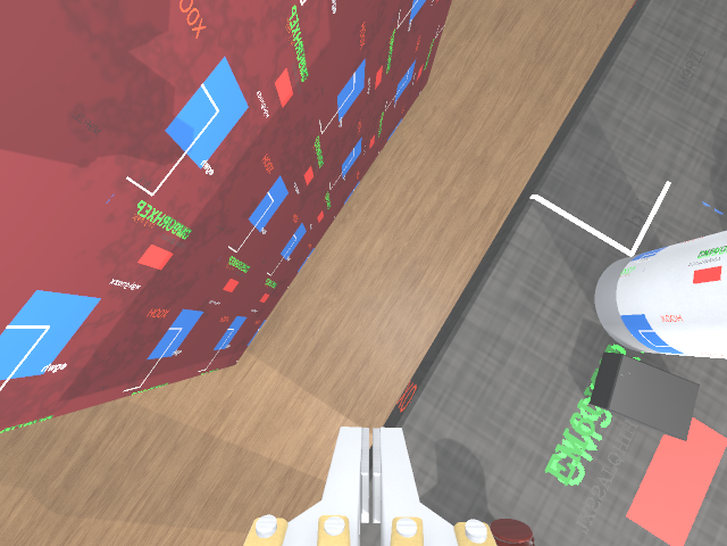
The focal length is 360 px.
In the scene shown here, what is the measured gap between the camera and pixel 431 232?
90.5 cm

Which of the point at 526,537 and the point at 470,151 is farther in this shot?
the point at 470,151

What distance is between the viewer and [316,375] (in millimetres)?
842

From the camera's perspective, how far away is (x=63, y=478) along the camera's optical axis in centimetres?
79.2

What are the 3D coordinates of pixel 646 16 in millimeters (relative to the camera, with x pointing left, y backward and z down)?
(-163, -207, -147)

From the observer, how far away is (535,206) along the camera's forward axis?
187mm

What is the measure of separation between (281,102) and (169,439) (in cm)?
78.6

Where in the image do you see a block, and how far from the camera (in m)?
(645, 395), 0.160 m

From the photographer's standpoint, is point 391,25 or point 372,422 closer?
point 391,25

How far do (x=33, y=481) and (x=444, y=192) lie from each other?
115.0cm

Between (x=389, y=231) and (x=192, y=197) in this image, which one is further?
(x=389, y=231)

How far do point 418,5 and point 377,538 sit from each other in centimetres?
68.5

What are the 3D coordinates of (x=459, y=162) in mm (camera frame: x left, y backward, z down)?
(-250, -938, -288)

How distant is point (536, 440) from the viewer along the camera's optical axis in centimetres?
16.8

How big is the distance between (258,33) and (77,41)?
0.473ft

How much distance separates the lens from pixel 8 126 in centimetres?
17.0

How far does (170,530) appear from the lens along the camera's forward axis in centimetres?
78.1

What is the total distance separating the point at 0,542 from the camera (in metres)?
0.768
